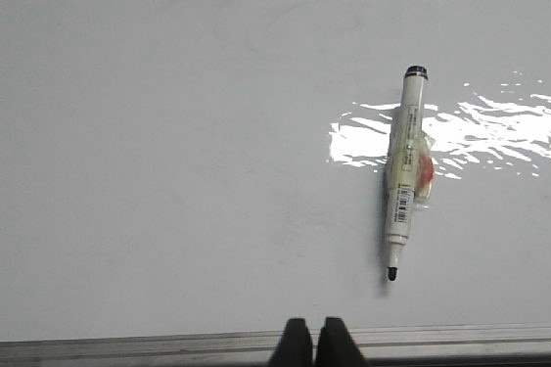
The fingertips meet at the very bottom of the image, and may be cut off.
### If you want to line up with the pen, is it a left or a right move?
Right

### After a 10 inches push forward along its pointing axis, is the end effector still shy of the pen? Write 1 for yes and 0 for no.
0

